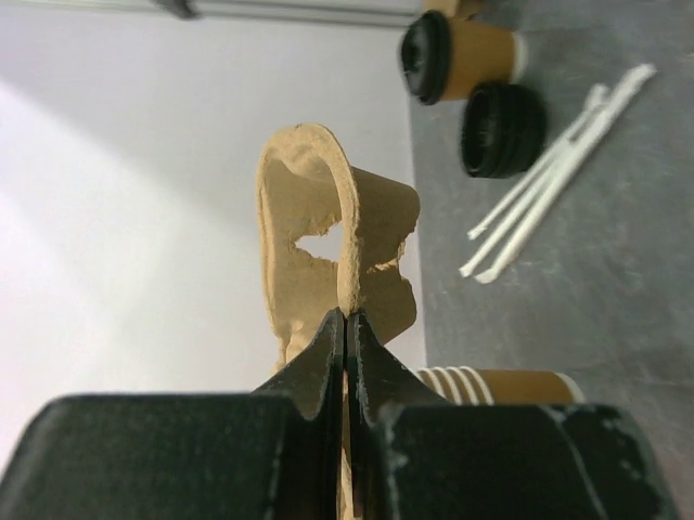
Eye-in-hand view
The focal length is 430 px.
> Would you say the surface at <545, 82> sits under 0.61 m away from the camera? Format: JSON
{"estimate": true}
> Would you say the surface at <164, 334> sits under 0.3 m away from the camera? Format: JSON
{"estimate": false}
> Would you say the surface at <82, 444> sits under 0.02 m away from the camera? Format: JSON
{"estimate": false}
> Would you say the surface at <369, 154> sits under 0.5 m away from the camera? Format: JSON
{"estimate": false}
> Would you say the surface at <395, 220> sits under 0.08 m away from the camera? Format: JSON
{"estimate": false}
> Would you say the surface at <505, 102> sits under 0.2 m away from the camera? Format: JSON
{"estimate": false}
